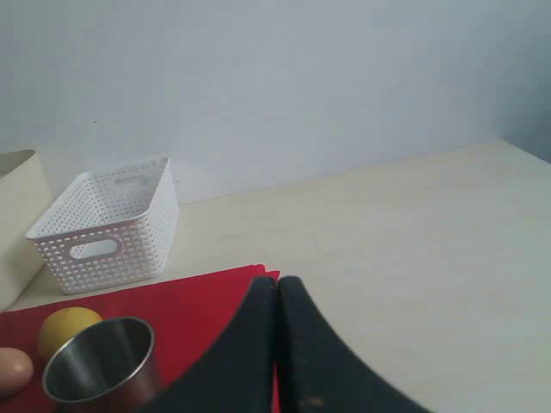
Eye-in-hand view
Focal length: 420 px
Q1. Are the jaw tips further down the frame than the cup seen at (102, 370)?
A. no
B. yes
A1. A

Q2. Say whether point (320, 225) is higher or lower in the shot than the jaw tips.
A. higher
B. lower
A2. A

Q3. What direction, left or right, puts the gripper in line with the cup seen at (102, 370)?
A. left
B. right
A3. A

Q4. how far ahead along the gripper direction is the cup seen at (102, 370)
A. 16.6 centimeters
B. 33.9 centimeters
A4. A

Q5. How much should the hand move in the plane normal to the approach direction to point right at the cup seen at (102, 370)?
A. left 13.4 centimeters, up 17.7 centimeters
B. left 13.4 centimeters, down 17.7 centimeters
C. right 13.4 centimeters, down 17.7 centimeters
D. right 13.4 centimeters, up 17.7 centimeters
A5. B

